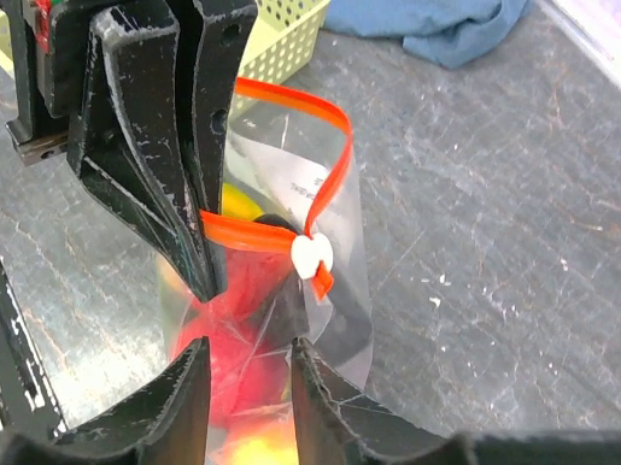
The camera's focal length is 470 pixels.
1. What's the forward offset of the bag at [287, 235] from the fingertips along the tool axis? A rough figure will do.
2 inches
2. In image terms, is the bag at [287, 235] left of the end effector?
No
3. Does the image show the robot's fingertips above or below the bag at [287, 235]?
Below
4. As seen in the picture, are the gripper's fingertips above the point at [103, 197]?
No
